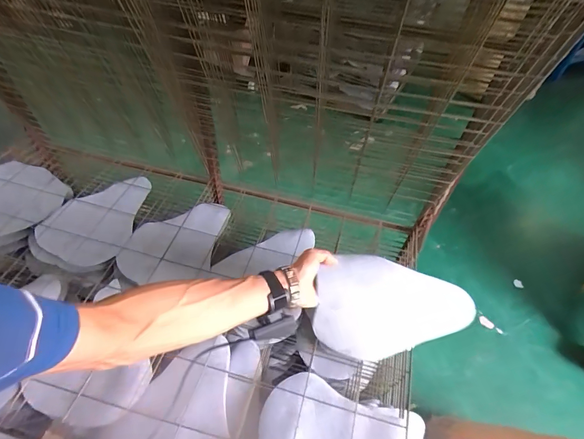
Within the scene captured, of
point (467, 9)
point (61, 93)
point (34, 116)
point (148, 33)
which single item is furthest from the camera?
point (34, 116)

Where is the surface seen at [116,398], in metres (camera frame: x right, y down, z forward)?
(-0.330, 0.335, 0.635)

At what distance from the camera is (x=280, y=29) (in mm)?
545

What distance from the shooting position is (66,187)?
3.191ft

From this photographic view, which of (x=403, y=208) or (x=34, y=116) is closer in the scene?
(x=403, y=208)

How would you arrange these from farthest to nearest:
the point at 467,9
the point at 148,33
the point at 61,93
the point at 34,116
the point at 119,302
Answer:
the point at 34,116 > the point at 61,93 > the point at 148,33 > the point at 467,9 > the point at 119,302

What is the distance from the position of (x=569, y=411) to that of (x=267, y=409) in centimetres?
154.0

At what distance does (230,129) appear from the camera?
817 mm

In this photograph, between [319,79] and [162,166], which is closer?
[319,79]

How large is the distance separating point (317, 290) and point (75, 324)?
37.8 cm

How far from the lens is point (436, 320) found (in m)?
0.64

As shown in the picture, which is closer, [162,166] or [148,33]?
[148,33]

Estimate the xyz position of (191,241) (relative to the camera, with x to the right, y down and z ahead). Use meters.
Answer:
(-0.256, 0.057, 0.857)

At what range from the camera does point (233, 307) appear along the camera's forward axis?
1.494 feet

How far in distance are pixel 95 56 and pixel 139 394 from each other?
67.6cm

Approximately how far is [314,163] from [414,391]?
117.1cm

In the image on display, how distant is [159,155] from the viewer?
39.67 inches

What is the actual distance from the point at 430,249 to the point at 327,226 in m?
1.02

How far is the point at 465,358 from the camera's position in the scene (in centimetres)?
140.4

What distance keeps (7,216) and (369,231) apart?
964 millimetres

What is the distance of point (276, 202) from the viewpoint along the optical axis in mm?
1017

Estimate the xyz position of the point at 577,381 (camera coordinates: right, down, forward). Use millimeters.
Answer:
(1224, 694, 1447)

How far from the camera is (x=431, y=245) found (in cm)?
182.6
